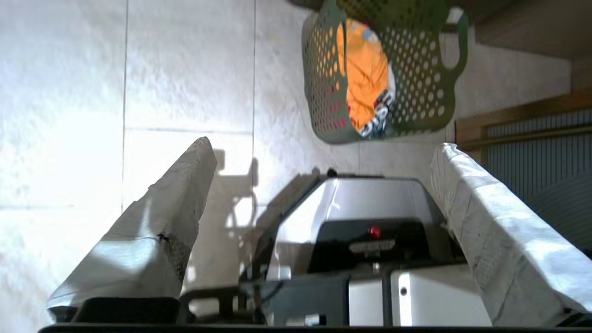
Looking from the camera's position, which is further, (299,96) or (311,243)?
(299,96)

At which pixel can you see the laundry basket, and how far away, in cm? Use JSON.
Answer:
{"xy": [416, 92], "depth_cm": 75.9}

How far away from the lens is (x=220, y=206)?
0.797 meters

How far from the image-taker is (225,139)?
812 mm

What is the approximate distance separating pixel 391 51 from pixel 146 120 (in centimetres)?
68.4

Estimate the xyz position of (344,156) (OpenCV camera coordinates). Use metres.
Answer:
(0.147, -0.040, 0.897)

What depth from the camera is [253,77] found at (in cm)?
83.6

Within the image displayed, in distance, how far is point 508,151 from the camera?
0.852 m

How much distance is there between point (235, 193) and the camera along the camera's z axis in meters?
0.809

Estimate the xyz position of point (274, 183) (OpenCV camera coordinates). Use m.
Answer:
(-0.058, 0.037, 0.838)

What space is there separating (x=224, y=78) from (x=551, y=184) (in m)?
0.892

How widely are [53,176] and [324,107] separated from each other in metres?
0.666

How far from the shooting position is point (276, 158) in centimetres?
84.6

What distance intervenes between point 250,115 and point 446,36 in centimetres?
51.1

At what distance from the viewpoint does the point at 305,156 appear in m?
0.868

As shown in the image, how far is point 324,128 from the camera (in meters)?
0.779
